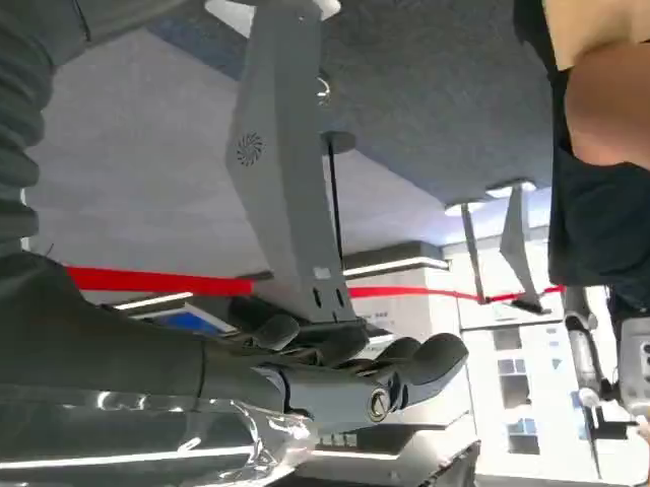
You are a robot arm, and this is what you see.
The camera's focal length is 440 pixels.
[request] What's the depth of the surface at [83, 276] in this frame?
[reply] ~92.5 cm.
[request] Which one is more in the foreground, the surface at [592, 52] or the surface at [590, 375]?
[reply] The surface at [592, 52].
[request] What is the depth value of the surface at [628, 42]?
[reply] ~42.8 cm.
[request] Find the real distance, not the image one, between the surface at [628, 42] and the surface at [592, 52].
[reply] ~3.1 cm.
